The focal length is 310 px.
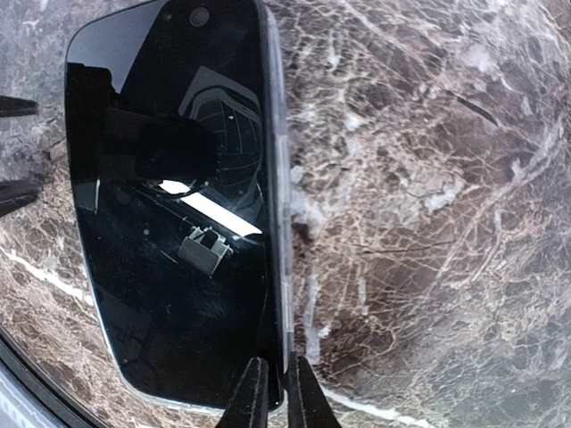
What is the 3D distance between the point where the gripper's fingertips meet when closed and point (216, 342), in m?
0.023

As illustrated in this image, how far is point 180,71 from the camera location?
8.1cm

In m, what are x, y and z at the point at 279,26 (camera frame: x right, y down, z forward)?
(0.001, -0.061, 0.087)

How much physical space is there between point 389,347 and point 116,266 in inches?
4.01

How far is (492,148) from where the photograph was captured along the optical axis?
83 mm

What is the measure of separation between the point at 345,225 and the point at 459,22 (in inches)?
3.22

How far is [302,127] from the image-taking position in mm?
91

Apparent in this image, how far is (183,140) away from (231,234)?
0.031 meters

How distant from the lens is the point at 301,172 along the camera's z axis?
0.093 meters

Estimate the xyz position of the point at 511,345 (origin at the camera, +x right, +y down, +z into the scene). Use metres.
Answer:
(0.096, 0.053, 0.092)

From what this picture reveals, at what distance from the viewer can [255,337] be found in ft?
0.316

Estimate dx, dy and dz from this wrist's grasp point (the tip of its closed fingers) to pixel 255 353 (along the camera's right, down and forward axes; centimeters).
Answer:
(-0.8, -0.4, 0.4)

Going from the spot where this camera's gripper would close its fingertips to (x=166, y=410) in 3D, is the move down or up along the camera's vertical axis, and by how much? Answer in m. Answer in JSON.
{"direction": "down", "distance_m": 0.042}

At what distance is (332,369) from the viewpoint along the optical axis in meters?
0.103

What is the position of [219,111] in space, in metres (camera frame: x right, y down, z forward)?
(-0.016, -0.030, 0.083)

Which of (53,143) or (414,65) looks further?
(53,143)

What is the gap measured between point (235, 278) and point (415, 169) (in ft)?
0.215

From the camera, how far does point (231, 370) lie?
101mm

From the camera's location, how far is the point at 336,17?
0.084 meters

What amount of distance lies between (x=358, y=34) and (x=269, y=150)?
4.8 cm

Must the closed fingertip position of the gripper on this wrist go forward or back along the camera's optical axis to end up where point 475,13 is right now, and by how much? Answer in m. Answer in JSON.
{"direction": "back", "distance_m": 0.018}

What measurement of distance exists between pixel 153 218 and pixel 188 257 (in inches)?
0.65

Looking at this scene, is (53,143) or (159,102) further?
(53,143)

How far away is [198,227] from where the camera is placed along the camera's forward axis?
0.091 metres
